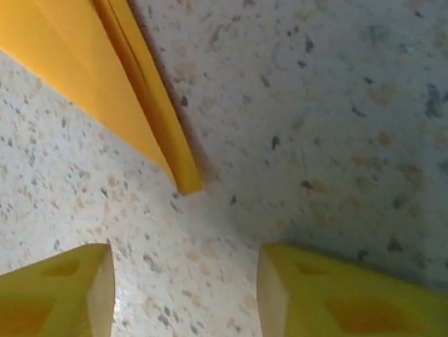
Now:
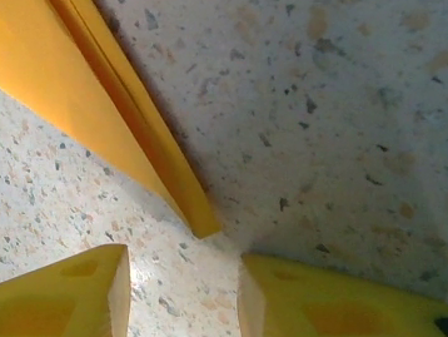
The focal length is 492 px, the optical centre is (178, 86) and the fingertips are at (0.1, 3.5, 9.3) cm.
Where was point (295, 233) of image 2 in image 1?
[284, 171]
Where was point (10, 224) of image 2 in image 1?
[5, 190]
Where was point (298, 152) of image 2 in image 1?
[294, 90]
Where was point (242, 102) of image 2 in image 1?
[248, 45]
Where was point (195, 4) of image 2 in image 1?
out of view
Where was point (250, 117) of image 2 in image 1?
[255, 59]
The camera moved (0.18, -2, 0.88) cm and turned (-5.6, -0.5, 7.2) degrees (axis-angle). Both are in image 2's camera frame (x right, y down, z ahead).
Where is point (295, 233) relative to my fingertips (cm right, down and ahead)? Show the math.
Match in image 1: (284, 171)
Lens distortion: small
With the camera's turn undone = (284, 171) rotated by (5.6, 0.5, -7.2) degrees = (294, 108)
Shift in y = 108 - 233 = -125 px
Pixels from centre = 108 - 86 = 22 px
Depth = (focal length * move down - pixels from centre * move ahead) / shift = (492 * (-2) - 22 * 0.88) / (-125) = (-984 - 19.36) / (-125) = -1003.36 / (-125) = 8.0 cm
Right of the camera = (x - centre x) * depth / focal length = (295 - 178) * 8.0 / 492 = 1.9 cm
Down from the camera = (y - centre y) * depth / focal length = (233 - 86) * 8.0 / 492 = 2.4 cm
Offset = (right, down, depth) - fingertips = (1.9, 2.4, 8.0) - (0.1, 3.5, 9.3) = (1.8, -1.1, -1.3) cm
Between the fingers? maybe
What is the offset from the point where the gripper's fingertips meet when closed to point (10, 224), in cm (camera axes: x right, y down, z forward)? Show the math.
Match in image 1: (5, 190)
Lens distortion: small
With the camera's turn undone = (5, 190) rotated by (5.6, 0.5, -7.2) degrees = (24, 161)
Shift in y = 161 - 224 = -63 px
Pixels from centre = 161 - 86 = 75 px
Depth = (focal length * move down - pixels from centre * move ahead) / shift = (492 * (-2) - 75 * 0.88) / (-63) = (-984 - 66) / (-63) = -1050 / (-63) = 16.7 cm
Right of the camera = (x - centre x) * depth / focal length = (10 - 178) * 16.7 / 492 = -5.7 cm
Down from the camera = (y - centre y) * depth / focal length = (224 - 86) * 16.7 / 492 = 4.7 cm
Offset = (right, down, depth) - fingertips = (-5.7, 4.7, 16.7) - (0.1, 3.5, 9.3) = (-5.8, 1.2, 7.4) cm
Between the fingers? no
